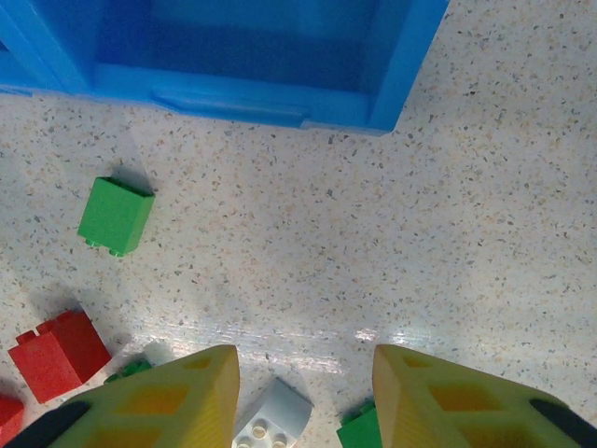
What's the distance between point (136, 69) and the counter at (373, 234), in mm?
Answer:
156 mm or so.
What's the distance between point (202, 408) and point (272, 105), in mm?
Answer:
137 mm or so.
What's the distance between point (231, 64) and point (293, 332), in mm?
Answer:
171 mm or so.
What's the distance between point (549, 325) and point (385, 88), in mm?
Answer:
196 mm or so.
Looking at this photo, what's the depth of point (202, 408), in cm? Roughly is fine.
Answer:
The camera is 6 cm from point (202, 408).
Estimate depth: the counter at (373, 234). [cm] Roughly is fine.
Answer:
About 23 cm.
